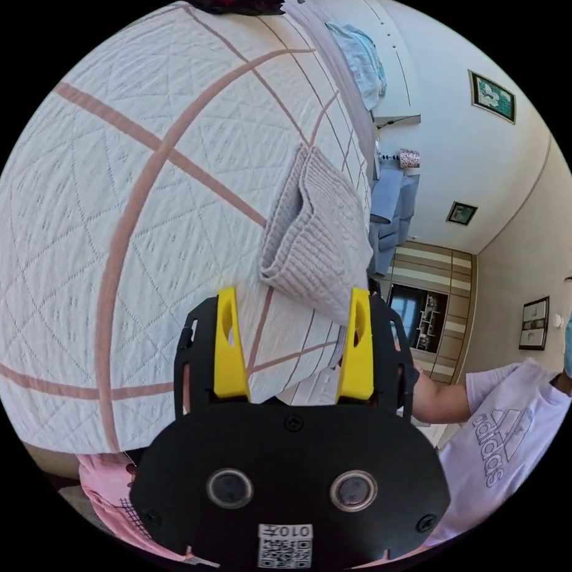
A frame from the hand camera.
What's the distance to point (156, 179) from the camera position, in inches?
It's about 3.2 inches away.

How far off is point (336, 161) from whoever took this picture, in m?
Its depth is about 0.342 metres.

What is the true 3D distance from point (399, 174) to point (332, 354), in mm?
I'd say 1968 millimetres.

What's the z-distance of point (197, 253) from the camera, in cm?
About 12.2 centimetres from the camera.

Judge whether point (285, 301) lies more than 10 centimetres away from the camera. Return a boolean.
true

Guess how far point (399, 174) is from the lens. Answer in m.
Estimated at 1.406 metres.

